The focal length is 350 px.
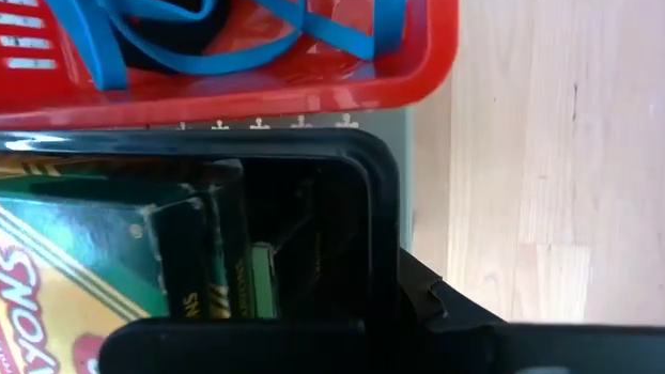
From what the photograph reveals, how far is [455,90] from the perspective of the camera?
0.234m

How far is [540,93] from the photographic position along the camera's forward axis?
221mm

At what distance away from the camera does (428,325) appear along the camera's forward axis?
0.189 ft

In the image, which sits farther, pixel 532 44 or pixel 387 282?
pixel 532 44

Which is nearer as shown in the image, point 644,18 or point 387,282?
point 387,282

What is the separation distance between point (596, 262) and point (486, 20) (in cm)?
17.8

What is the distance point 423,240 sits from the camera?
0.261 meters

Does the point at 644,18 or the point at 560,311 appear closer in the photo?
the point at 644,18

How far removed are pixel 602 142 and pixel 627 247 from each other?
0.073m

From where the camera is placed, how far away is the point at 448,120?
23.9 centimetres

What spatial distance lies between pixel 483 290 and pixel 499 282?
0.013 m

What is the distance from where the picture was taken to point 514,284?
249 millimetres

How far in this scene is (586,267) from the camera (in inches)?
9.25

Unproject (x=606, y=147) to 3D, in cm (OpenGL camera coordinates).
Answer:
(17.5, 2.5, -21.7)

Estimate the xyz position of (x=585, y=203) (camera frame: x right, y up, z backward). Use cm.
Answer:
(16.9, -1.1, -22.7)

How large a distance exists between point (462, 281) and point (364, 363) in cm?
24.8

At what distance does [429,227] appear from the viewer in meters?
0.257
